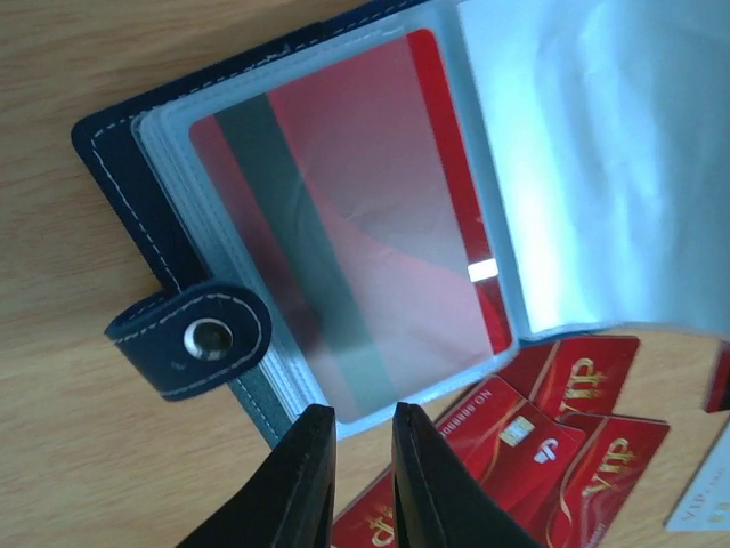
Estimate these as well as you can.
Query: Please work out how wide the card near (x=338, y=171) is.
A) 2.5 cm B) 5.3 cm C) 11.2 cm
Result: B
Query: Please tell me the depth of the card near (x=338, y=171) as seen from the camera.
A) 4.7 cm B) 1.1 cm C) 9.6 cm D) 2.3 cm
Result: C
